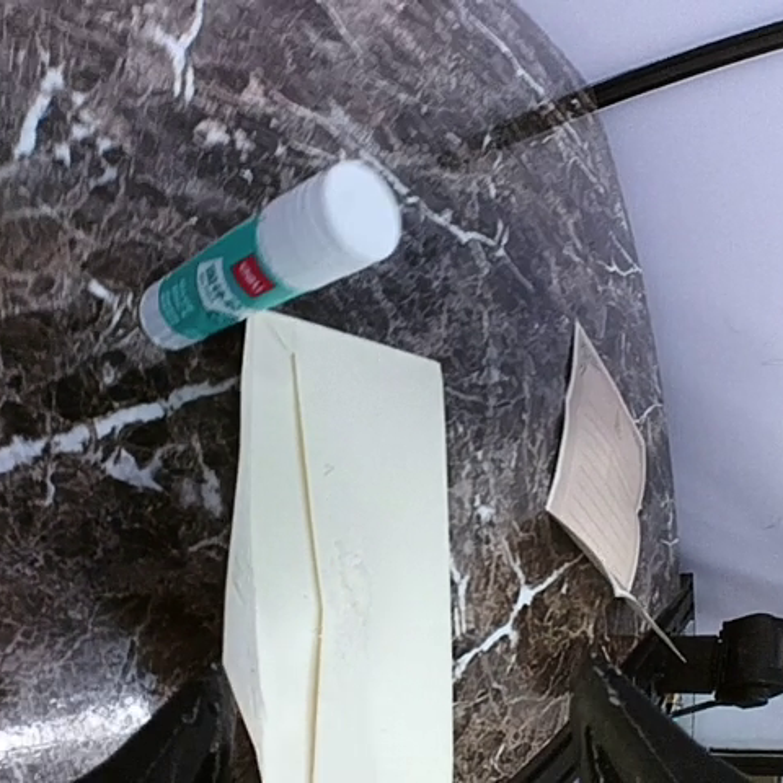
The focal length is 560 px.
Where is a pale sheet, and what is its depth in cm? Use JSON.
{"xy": [346, 664], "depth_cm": 20.1}
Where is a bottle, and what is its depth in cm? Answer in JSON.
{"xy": [335, 224], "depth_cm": 10.9}
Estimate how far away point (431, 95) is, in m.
0.327
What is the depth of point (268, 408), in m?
0.196
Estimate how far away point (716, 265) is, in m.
0.665
